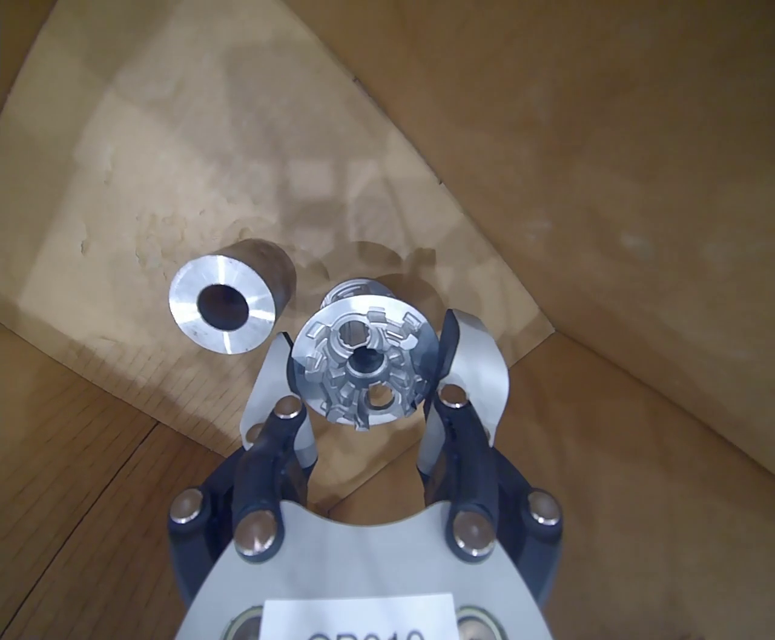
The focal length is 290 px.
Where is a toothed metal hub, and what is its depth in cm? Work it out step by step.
Location: (364, 356)
Edges: (326, 416), (405, 302)
Size in the image = sqrt((405 - 326)^2 + (416 - 302)^2) = 139 px
True size ≈ 5.3 cm
Depth = focal length * true size / size in the image = 290 * 5.3 / 139 = 11.1 cm
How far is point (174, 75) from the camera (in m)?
0.114
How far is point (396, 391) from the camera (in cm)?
11.0
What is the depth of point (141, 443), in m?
0.170
